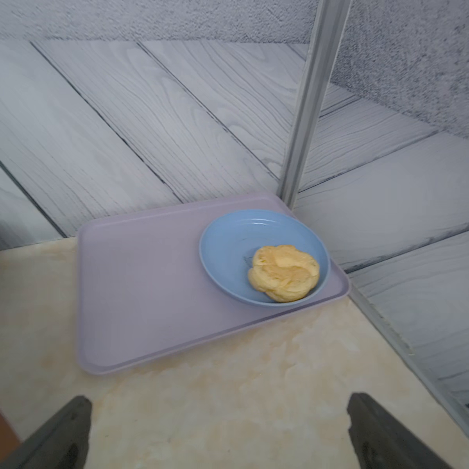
Prompt: What forward advance puts the fingertips level with the lilac tray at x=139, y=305?
Response: 21.4cm

Prompt: How far must I push the gripper forward so the fingertips line up with the pastry?
Response: 23.6cm

Prompt: How much more forward travel do the fingers need to be level with the blue plate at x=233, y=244?
Response: 32.1cm

Prompt: Lateral offset, tool tip to the blue plate?
Response: right 2.2cm

Prompt: sideways offset the lilac tray vs gripper
Response: left 10.5cm

Prompt: left or right to line up w/ the pastry?
Response: right

